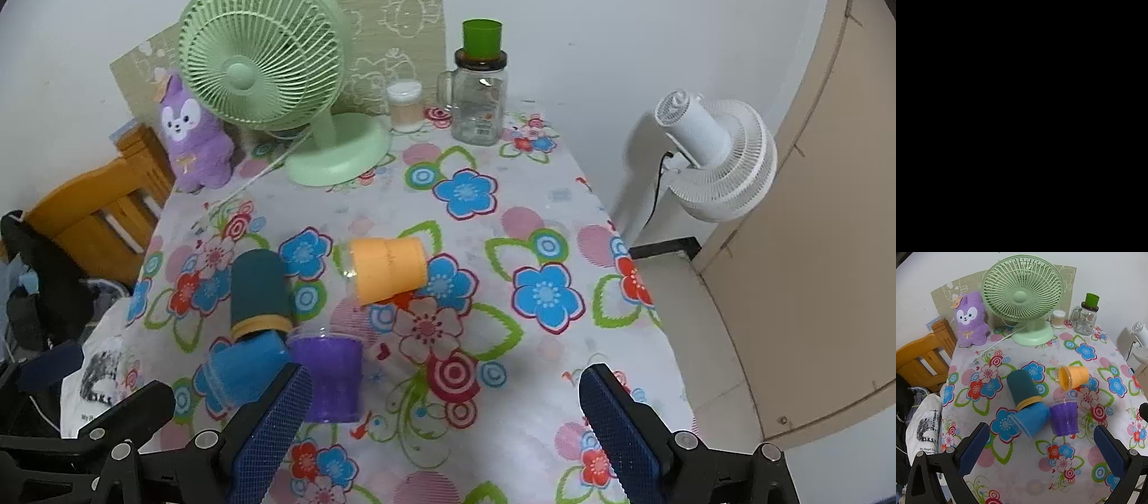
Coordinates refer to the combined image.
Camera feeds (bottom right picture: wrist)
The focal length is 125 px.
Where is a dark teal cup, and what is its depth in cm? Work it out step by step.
Pixel: (1022, 387)
Opposite edges: (1010, 391), (1032, 381)
Apparent span = √((1032 - 1010)² + (391 - 381)²) = 24 px
Actual span ≈ 6.2 cm
Distance from the camera = focal length · actual span / apparent span = 125 · 6.2 / 24 = 32.3 cm
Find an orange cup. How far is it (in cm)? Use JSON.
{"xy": [1072, 377], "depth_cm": 30.3}
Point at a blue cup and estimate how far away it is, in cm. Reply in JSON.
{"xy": [1029, 419], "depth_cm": 25.4}
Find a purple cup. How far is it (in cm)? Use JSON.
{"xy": [1063, 419], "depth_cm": 26.1}
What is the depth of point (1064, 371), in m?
0.347
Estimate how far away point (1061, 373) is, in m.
0.358
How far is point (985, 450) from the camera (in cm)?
26.9
